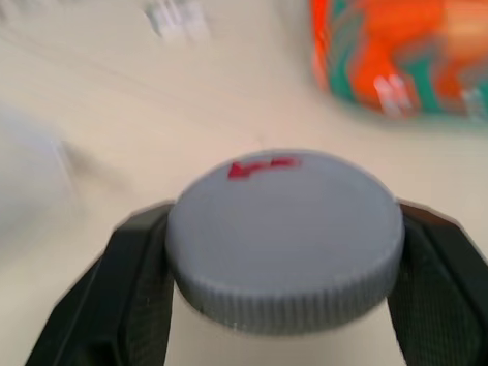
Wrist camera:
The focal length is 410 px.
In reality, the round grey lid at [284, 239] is 4 centimeters wide.
